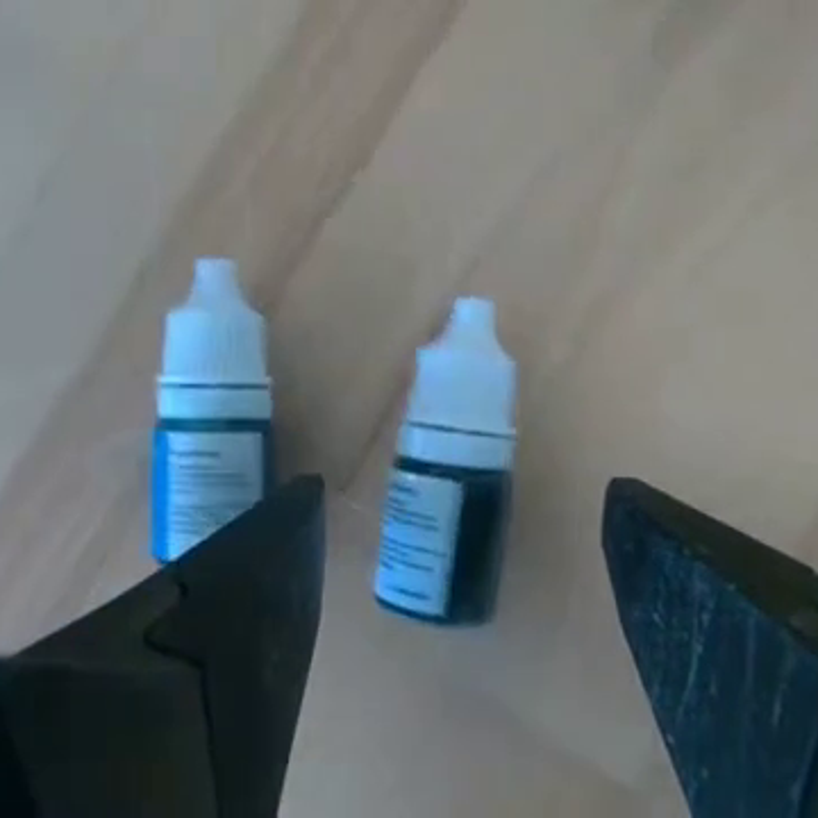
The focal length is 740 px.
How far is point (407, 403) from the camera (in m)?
0.123
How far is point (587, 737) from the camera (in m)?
0.119
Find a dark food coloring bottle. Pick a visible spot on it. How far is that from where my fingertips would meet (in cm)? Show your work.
Where the fingertips would meet: at (466, 534), depth ≈ 10.9 cm
Dark food coloring bottle: at (446, 510), depth ≈ 10.5 cm
Ahead = object depth − fingertip depth = 10.5 − 10.9 = -0.4 cm
Right of the fingertips ≈ -0.3 cm
Down from the fingertips ≈ -0.4 cm
Distance = √(ahead² + right² + down²) = √((-0.4)² + (-0.3)² + (-0.4)²) = 0.6 cm
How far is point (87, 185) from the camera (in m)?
0.131
